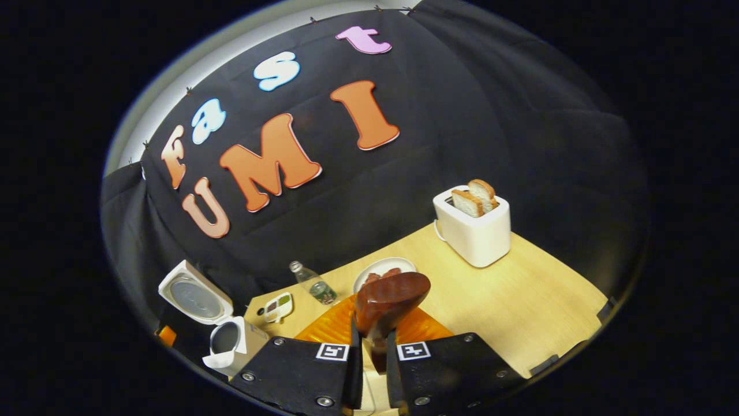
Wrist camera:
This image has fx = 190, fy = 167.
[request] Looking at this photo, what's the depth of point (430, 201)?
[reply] 73.6 centimeters.
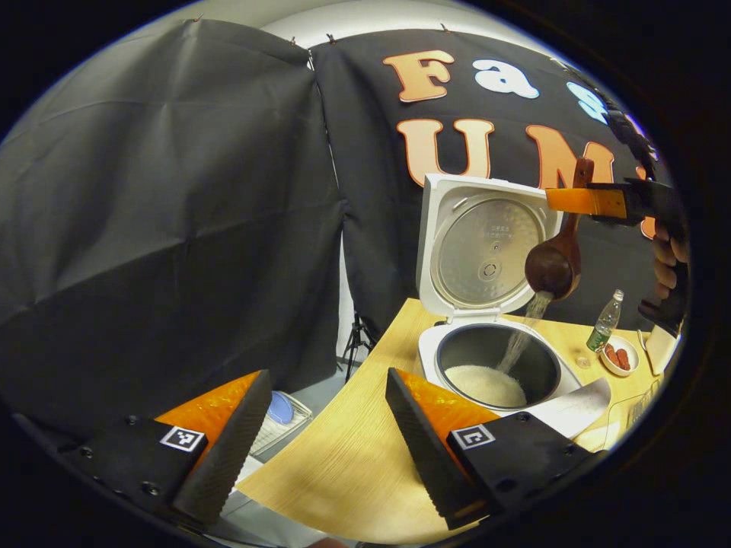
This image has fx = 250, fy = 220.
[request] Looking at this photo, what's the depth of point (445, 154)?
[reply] 70.9 centimeters.
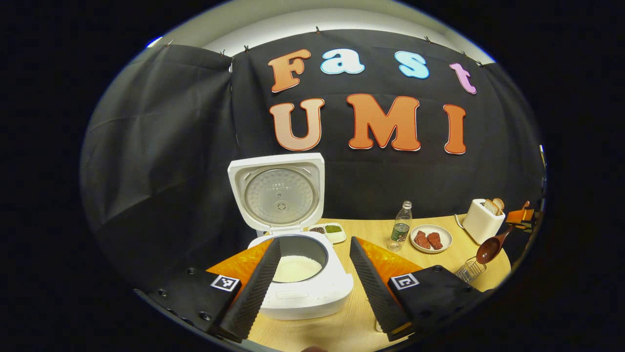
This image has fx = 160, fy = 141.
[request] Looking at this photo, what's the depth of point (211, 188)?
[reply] 76.0 centimeters.
